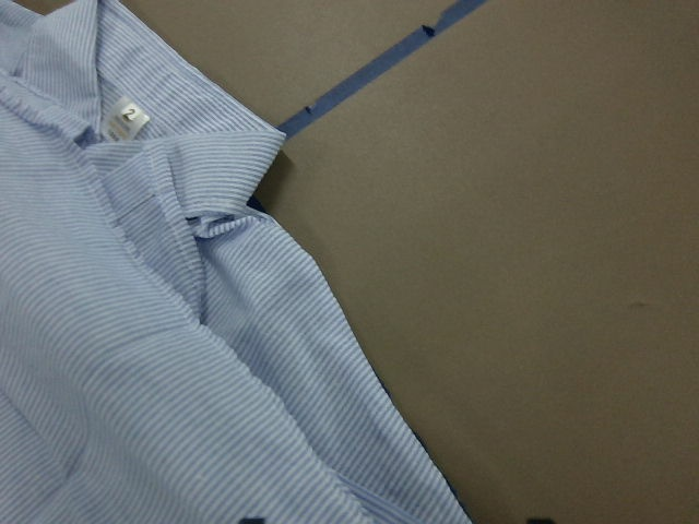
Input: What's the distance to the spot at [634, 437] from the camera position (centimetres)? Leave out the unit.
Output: 18.4
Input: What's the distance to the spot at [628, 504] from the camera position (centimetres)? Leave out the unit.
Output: 17.7
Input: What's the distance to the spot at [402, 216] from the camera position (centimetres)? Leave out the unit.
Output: 22.4
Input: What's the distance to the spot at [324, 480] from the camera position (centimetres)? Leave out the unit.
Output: 15.8
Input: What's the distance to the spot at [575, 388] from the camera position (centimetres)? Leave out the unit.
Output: 19.2
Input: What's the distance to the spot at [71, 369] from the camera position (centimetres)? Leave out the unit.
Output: 17.9
